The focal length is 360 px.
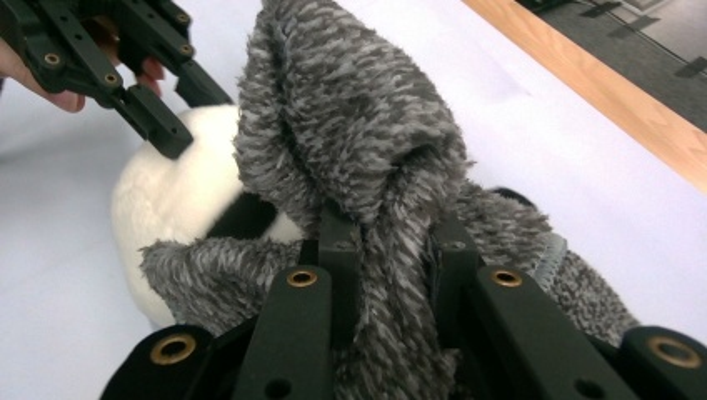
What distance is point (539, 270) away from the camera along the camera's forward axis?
3.54 inches

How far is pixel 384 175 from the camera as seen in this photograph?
0.271ft

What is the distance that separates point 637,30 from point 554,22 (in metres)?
0.293

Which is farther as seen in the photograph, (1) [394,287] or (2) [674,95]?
(2) [674,95]

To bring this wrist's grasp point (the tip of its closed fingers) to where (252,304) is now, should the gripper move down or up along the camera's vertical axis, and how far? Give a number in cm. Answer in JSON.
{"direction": "down", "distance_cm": 2.0}

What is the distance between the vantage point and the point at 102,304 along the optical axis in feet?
0.840

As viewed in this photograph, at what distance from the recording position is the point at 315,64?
81mm

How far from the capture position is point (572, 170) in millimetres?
288

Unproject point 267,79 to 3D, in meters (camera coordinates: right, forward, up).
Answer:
(-0.021, 0.088, 0.029)

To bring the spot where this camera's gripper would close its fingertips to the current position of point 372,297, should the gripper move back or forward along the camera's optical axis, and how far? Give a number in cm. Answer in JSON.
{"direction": "back", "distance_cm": 3.2}

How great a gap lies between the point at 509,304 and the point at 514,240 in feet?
0.110

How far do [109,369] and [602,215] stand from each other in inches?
14.24

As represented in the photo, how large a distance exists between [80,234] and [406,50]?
0.332 metres

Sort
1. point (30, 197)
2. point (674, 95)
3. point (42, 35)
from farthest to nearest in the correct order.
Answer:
point (674, 95)
point (30, 197)
point (42, 35)

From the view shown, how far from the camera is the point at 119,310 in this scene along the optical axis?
9.97 inches

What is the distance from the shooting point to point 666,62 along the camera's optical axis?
1240 millimetres

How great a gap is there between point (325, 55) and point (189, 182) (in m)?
0.120

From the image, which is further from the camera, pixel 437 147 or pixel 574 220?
pixel 574 220

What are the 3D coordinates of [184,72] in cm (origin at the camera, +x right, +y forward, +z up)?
(-9.7, 20.7, 7.3)

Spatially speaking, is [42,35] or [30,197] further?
[30,197]

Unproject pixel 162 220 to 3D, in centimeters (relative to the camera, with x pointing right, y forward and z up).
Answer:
(-9.2, 17.4, -1.0)

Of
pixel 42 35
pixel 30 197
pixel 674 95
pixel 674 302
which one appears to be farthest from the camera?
pixel 674 95

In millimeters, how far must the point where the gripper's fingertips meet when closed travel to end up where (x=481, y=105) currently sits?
256

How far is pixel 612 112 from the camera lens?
13.49 inches

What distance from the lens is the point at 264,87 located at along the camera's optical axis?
3.49 inches

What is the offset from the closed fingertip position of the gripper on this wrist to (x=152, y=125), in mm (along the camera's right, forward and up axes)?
(-106, 63, 42)

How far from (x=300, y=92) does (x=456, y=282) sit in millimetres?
54
